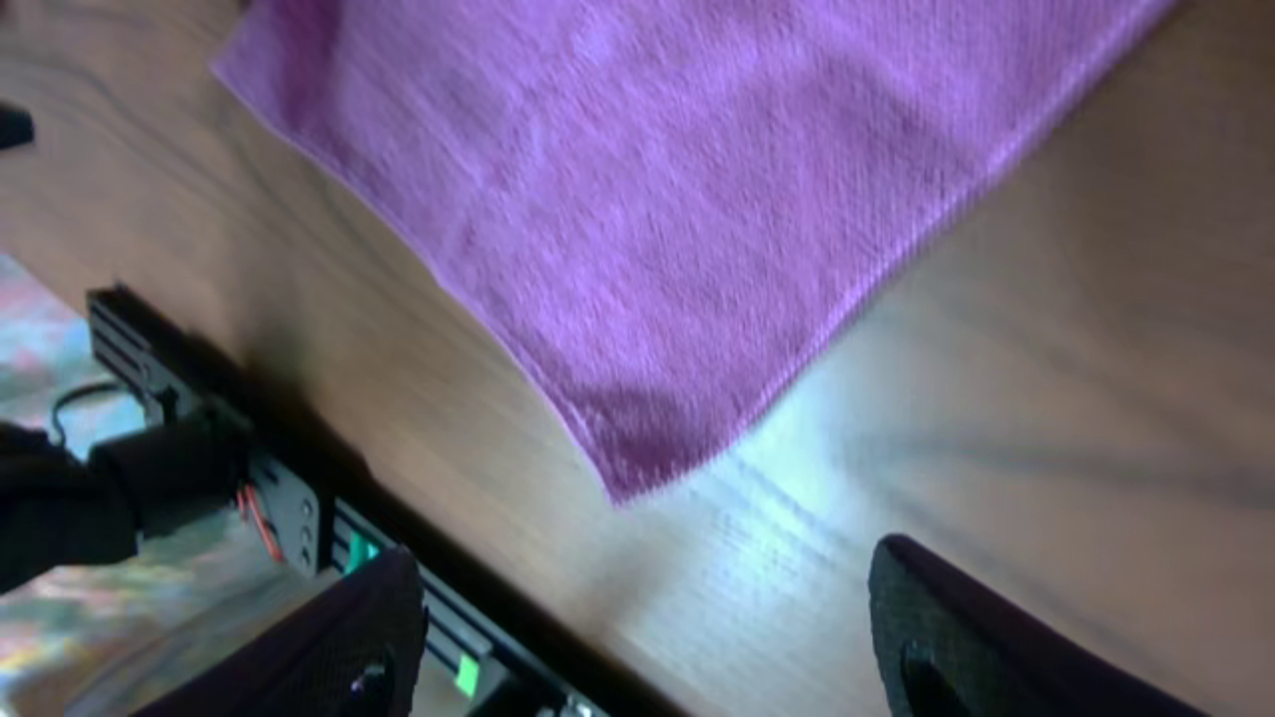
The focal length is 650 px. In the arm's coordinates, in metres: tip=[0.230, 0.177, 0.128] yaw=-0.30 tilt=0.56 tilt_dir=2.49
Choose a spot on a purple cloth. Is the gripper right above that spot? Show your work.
Purple cloth: pixel (662, 170)
Where the gripper would land: (850, 371)
Error right in the image ≈ -0.072 m
Error up in the image ≈ 0.065 m
Image right, in the arm's axes = (cos(yaw), sin(yaw)) = (cos(-0.30), sin(-0.30)) = (0.955, -0.296)
Image up, in the arm's axes = (-sin(yaw), cos(yaw)) = (0.296, 0.955)
Move = error right × image right + error up × image up = -0.072 × (0.955, -0.296) + 0.065 × (0.296, 0.955) = (-0.050, 0.083) m
Target = tip + move = (0.230, 0.177) + (-0.050, 0.083) = (0.180, 0.260) m
Length of the move = √((-0.050)² + 0.083²) = 0.097 m
Lined up (within 0.02 m)? 0.097 ≥ 0.02, so no
